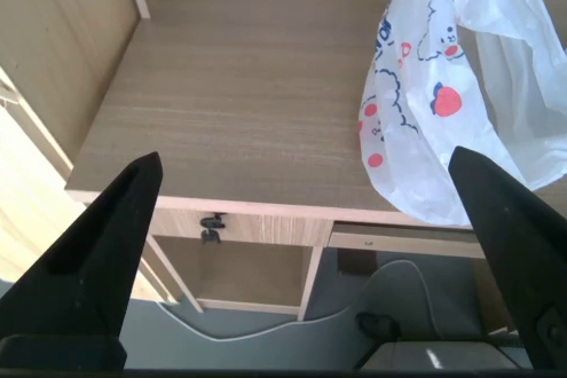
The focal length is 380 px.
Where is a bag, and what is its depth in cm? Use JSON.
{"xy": [423, 115], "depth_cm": 35.1}
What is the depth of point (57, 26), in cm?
44.4
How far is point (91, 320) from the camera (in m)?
0.084
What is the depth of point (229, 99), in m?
0.517
